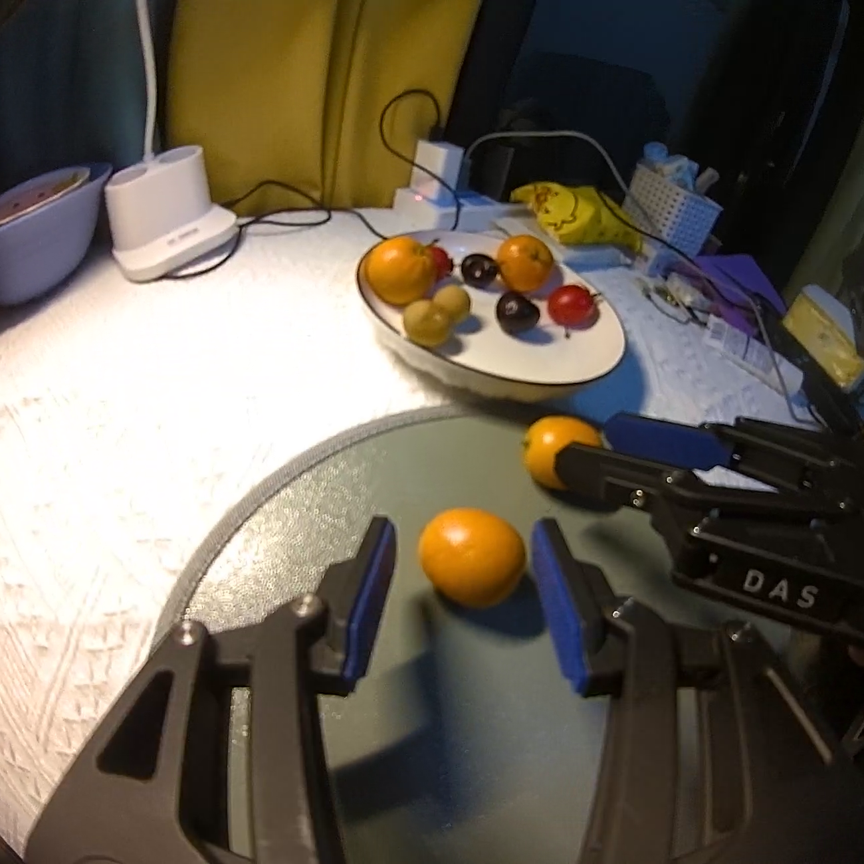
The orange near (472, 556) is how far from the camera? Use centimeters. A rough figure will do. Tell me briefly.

About 13 centimeters.

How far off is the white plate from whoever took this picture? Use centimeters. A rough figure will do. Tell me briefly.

25 centimeters from the camera.

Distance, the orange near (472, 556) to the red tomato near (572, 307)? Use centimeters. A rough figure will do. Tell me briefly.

Roughly 20 centimeters.

